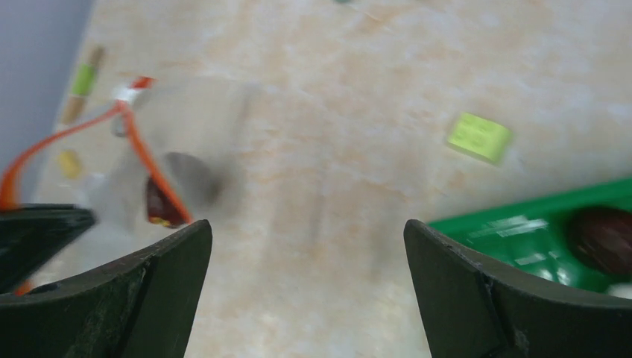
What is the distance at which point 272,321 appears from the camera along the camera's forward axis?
354mm

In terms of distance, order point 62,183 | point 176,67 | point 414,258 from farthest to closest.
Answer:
point 62,183
point 176,67
point 414,258

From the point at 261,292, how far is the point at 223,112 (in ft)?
0.780

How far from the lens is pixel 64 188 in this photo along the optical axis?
1.760ft

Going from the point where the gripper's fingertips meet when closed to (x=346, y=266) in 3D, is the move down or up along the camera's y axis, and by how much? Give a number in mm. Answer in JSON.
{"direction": "down", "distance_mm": 68}

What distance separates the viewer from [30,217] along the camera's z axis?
0.661ft

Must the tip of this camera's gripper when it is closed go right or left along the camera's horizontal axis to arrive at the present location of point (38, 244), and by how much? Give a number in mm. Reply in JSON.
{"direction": "left", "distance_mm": 177}

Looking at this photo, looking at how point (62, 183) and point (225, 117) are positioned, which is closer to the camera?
point (225, 117)

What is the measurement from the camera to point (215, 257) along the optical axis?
1.303 ft

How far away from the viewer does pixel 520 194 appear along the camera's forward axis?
0.941 ft

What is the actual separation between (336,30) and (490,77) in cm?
18.4

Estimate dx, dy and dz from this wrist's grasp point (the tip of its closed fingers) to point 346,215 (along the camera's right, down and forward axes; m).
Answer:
(0.037, 0.016, 0.195)

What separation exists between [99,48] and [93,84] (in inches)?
2.66

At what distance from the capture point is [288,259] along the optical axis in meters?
0.360

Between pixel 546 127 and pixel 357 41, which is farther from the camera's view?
pixel 357 41

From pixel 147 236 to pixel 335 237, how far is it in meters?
0.273

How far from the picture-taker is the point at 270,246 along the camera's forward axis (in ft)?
1.218

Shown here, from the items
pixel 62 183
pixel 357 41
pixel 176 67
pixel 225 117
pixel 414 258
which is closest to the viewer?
pixel 414 258

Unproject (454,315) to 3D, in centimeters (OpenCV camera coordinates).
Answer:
(4.2, 4.0, 9.7)

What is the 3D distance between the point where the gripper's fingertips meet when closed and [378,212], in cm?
19.5

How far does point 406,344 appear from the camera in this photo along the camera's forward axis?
0.299 meters

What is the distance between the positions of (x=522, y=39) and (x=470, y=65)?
1.98 inches

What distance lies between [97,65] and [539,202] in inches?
26.59

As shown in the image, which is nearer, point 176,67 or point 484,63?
point 484,63

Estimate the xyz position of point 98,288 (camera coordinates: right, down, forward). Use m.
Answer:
(-0.049, 0.024, 0.072)

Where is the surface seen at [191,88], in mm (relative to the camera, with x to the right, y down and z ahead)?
(-182, -135, 467)

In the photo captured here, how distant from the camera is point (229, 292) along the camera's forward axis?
381 millimetres
